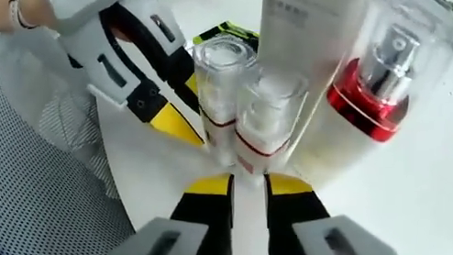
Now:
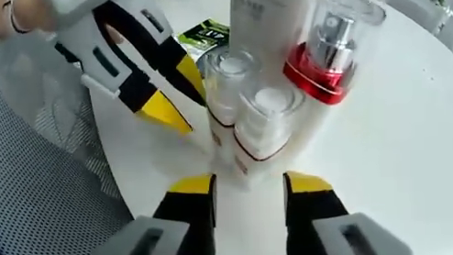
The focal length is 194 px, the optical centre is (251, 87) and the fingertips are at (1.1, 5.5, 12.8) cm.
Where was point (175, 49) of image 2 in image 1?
[185, 62]
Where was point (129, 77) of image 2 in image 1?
[138, 88]
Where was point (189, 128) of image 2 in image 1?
[201, 142]
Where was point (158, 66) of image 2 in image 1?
[167, 78]
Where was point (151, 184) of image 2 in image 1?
[155, 191]
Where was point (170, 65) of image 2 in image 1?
[179, 79]
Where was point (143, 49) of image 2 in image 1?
[152, 59]
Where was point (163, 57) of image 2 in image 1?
[173, 70]
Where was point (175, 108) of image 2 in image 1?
[186, 122]
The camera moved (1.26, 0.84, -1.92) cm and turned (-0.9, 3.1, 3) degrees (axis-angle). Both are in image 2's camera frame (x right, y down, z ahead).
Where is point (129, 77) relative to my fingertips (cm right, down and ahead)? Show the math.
Same point in image 1: (138, 88)
Lens distortion: too large to triangulate
Depth by eye ≈ 11.6 cm
Right of the camera ≈ -8.5 cm
Down from the camera ≈ -0.7 cm
From the fingertips = (right, down, depth) - fingertips = (-8.5, -0.7, 11.6) - (1.1, 5.5, 12.8) = (-9.6, -6.2, -1.2) cm
Between the fingers? no
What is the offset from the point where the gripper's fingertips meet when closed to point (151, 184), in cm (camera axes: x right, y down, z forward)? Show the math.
Same point in image 1: (155, 191)
Lens distortion: too large to triangulate
Depth by eye ≈ 15.6 cm
Right of the camera ≈ -9.9 cm
Down from the camera ≈ 9.6 cm
From the fingertips = (right, down, depth) - fingertips = (-9.9, 9.6, 15.6) - (1.1, 5.5, 12.8) = (-11.0, 4.1, 2.8) cm
Between the fingers? no
